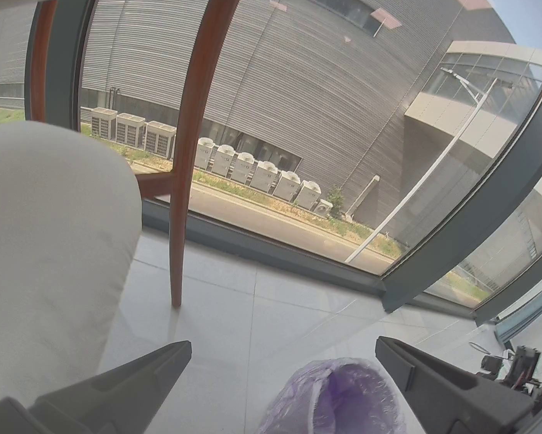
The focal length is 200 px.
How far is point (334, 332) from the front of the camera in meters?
0.600

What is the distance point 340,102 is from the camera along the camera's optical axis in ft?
1.754

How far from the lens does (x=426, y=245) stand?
0.705 meters

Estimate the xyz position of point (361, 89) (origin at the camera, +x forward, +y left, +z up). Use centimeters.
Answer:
(50.9, -25.5, 37.7)

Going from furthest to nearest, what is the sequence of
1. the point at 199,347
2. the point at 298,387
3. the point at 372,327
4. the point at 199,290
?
the point at 372,327
the point at 199,290
the point at 199,347
the point at 298,387

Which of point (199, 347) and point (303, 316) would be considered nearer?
point (199, 347)

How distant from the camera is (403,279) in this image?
74.6 cm

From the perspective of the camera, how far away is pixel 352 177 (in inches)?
26.51

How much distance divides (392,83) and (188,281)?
837mm

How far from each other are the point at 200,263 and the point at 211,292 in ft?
0.344

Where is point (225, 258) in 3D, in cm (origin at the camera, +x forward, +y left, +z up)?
(65.9, 15.4, -13.9)

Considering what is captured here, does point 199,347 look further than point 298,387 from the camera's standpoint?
Yes

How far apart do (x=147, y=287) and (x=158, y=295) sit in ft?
0.136

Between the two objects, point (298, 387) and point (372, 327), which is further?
point (372, 327)

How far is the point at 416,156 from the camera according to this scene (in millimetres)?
608

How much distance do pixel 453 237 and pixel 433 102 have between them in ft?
1.630

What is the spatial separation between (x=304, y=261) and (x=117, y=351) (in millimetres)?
649

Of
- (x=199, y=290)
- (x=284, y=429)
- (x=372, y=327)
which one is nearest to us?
(x=284, y=429)

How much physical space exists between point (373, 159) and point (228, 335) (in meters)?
0.710

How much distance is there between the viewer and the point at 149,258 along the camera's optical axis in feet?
1.770

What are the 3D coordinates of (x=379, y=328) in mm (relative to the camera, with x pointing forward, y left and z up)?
(686, -455, -453)

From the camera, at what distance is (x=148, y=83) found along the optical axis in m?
0.477

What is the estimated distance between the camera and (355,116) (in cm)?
55.4
